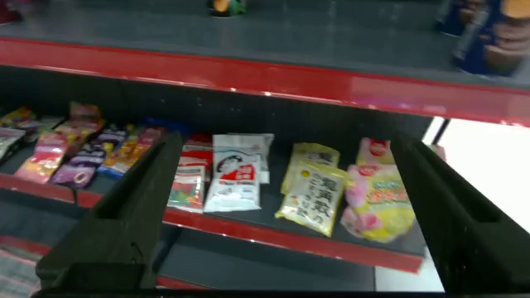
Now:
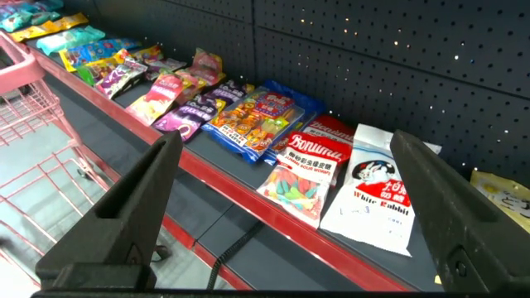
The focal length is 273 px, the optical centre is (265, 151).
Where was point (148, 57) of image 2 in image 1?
[20, 119]
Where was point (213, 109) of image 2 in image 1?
[103, 152]
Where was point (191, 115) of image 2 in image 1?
[84, 162]
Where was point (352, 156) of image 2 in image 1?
[214, 158]
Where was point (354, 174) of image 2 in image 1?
[217, 170]
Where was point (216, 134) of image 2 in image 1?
[111, 172]
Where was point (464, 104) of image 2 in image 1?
[272, 106]
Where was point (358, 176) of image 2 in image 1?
[220, 170]
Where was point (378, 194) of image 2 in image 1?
[234, 178]
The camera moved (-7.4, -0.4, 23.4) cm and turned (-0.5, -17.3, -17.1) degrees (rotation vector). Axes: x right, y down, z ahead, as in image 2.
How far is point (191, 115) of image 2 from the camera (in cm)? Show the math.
Match in image 1: (84, 162)
Lens distortion: small
Without the rotation = (84, 162) rotated by (0.5, 17.3, 17.1) degrees = (189, 123)
Shift in y = 123 − 115 = 8 px, too small to triangulate
Estimated depth ≈ 65.2 cm
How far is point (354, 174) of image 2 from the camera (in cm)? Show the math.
Match in image 1: (217, 170)
Lens distortion: small
Without the rotation = (217, 170) rotated by (0.5, 17.3, 17.1) degrees = (296, 165)
Shift in x = 296 − 354 = -58 px
Pixels from centre = 296 − 265 = 31 px
Depth = (focal length × move right − pixels from centre × move ahead) ÷ shift = (273 × (-7.4) − 31 × 23.4) ÷ (-58) = (-2020.2 − 725.4) ÷ (-58) = -2745.6 ÷ (-58) = 47.3 cm
